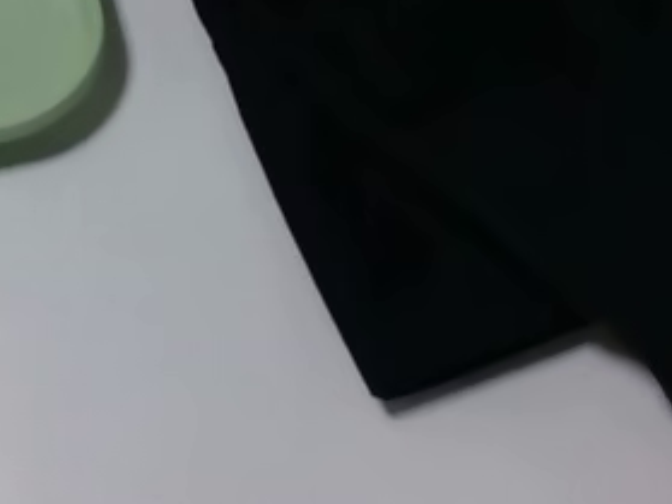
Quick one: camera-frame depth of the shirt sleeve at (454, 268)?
about 34.1 cm
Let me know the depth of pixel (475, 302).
about 33.9 cm
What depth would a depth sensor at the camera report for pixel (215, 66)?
about 37.6 cm
